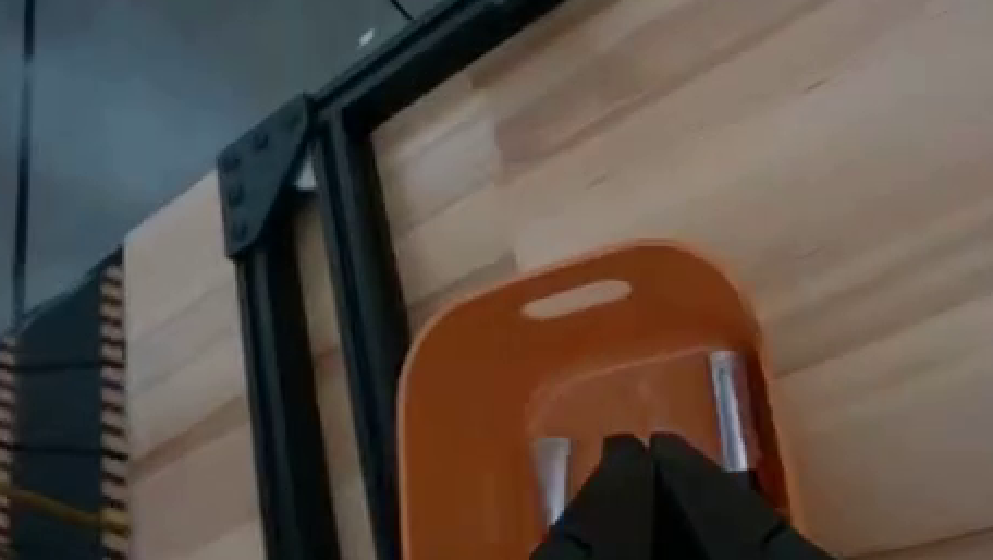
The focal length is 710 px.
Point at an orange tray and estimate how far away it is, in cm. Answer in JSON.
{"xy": [532, 364], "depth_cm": 23.9}
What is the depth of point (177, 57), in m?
2.092
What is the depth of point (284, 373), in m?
0.300
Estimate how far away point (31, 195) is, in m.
2.346
